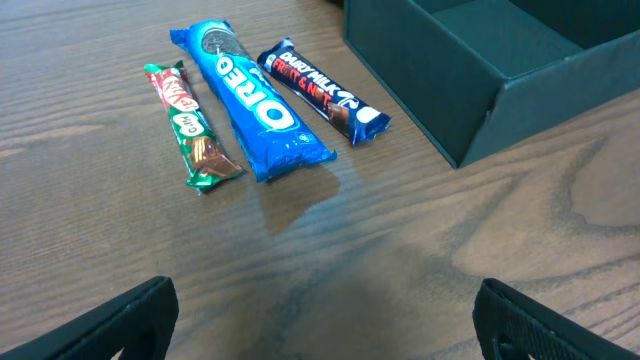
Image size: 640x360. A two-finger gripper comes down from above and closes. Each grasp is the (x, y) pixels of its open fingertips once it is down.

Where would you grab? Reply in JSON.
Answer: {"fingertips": [[208, 114], [276, 85]]}

